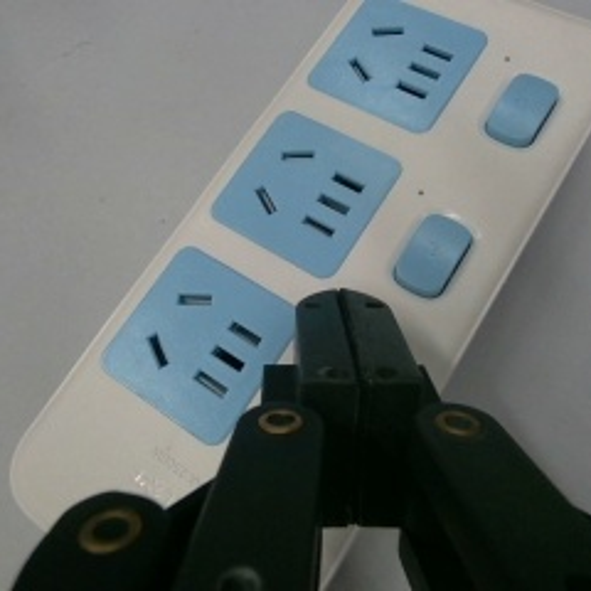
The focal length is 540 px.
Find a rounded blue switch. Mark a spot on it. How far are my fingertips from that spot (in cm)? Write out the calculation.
Where the fingertips would meet: at (324, 326), depth ≈ 11.2 cm
Rounded blue switch: at (442, 240), depth ≈ 11.4 cm
Forward = object depth − fingertip depth = 11.4 − 11.2 = 0.2 cm
Right of the fingertips ≈ 2.5 cm
Down from the fingertips ≈ -1.8 cm
Total distance = √(forward² + right² + down²) = √(0.2² + 2.5² + (-1.8)²) = 3.1 cm
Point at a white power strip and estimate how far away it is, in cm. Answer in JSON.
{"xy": [382, 188], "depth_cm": 12.1}
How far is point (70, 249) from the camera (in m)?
0.164
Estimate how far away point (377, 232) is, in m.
0.118
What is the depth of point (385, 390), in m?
0.072
